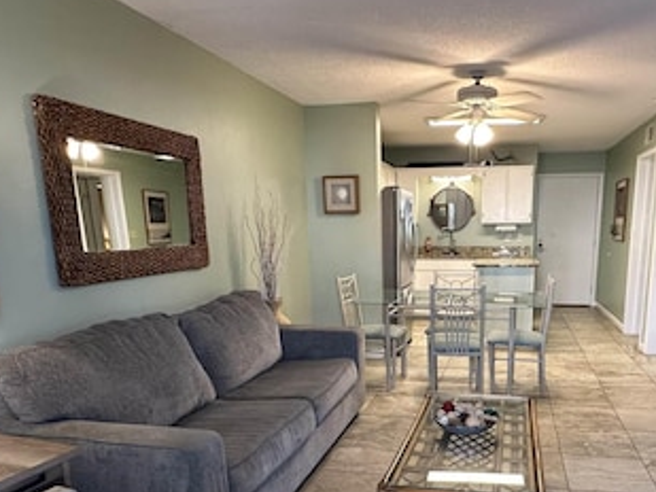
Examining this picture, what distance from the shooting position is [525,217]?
6.84 metres

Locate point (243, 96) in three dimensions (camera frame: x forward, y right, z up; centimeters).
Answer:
(421, -54, 99)

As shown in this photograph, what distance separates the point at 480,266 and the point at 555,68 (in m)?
2.74

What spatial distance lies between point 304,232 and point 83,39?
259cm

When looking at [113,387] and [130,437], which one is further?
[113,387]

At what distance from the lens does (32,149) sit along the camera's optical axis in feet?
8.32

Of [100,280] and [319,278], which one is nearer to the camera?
[100,280]

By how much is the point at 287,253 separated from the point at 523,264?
8.86 feet

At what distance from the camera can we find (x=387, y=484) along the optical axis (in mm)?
1819

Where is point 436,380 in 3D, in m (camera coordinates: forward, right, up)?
(3.88, 0.81, -1.01)

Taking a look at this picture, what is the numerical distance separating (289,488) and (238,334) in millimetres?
1031

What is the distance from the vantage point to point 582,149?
7.47m

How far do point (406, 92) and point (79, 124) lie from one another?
8.51ft

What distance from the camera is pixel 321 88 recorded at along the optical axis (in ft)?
14.9

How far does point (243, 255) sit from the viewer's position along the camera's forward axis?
4140mm

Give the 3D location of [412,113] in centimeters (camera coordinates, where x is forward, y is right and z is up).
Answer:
(542, 85, 121)

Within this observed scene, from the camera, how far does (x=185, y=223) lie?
3.48m

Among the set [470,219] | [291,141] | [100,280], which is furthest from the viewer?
[470,219]

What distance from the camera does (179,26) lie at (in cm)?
337

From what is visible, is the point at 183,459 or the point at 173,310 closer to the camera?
the point at 183,459

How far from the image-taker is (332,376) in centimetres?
310

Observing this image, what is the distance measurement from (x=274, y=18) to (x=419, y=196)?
497 centimetres

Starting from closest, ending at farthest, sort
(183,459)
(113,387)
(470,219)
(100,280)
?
(183,459)
(113,387)
(100,280)
(470,219)
